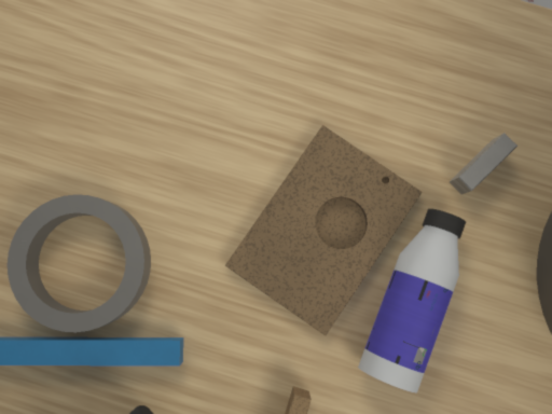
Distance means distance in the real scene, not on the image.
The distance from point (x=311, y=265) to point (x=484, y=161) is 0.156 m.
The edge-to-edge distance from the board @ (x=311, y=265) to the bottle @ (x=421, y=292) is 0.012 m.
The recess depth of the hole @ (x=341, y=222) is 0.009 m.
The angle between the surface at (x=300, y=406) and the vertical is 90 deg.
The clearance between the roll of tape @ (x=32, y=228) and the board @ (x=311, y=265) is 0.060 m.
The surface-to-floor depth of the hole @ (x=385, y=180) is 0.004 m.
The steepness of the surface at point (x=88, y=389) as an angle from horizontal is 0 deg.
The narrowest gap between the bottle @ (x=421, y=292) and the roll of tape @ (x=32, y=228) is 0.176 m.
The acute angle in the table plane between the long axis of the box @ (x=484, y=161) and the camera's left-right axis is 44 deg.
